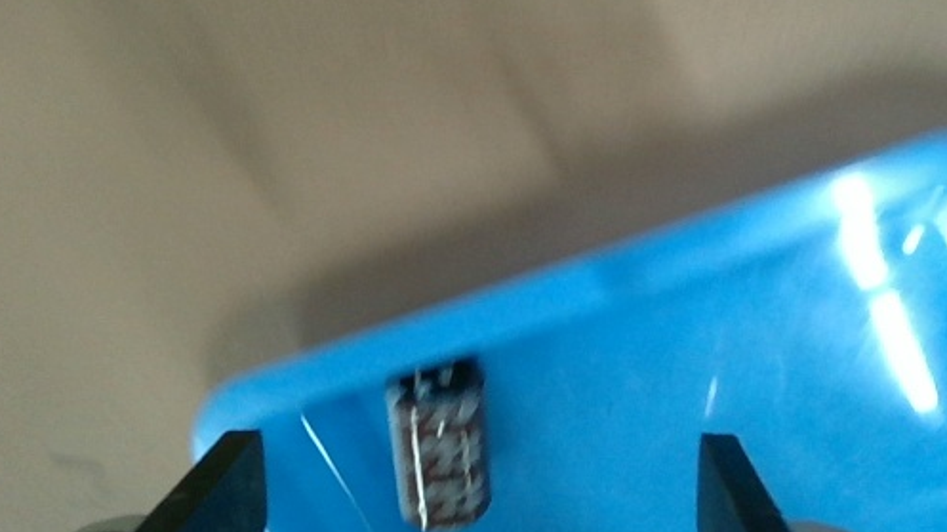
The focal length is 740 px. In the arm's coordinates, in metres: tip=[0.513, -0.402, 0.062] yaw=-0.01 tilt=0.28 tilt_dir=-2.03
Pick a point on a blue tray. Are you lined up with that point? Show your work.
Blue tray: pixel (906, 325)
Going straight down, the gripper lands at: (519, 328)
Gap right in the picture ≈ 0.111 m
Gap up in the picture ≈ 0.007 m
Picture right, in the arm's axes = (cos(yaw), sin(yaw)) = (cos(-0.01), sin(-0.01)) = (1.000, -0.010)
Picture up, in the arm's axes = (-sin(yaw), cos(yaw)) = (0.010, 1.000)
Move = gap right * picture right + gap up * picture up = 0.111 * (1.000, -0.010) + 0.007 * (0.010, 1.000) = (0.111, 0.006) m
Target = tip + move = (0.513, -0.402) + (0.111, 0.006) = (0.624, -0.396) m
Length of the move = sqrt(0.111^2 + 0.006^2) = 0.111 m
Lined up (within 0.02 m)? 0.111 >= 0.02, so no
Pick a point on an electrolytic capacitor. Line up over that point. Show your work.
Electrolytic capacitor: pixel (435, 405)
Going straight down, the gripper lands at: (519, 328)
Gap right in the picture ≈ -0.023 m
Gap up in the picture ≈ -0.015 m
Picture right, in the arm's axes = (cos(yaw), sin(yaw)) = (cos(-0.01), sin(-0.01)) = (1.000, -0.010)
Picture up, in the arm's axes = (-sin(yaw), cos(yaw)) = (0.010, 1.000)
Move = gap right * picture right + gap up * picture up = -0.023 * (1.000, -0.010) + (-0.015) * (0.010, 1.000) = (-0.023, -0.015) m
Target = tip + move = (0.513, -0.402) + (-0.023, -0.015) = (0.490, -0.417) m
Length of the move = sqrt((-0.023)^2 + (-0.015)^2) = 0.027 m
Lined up already (within 0.02 m)? 0.027 >= 0.02, so no
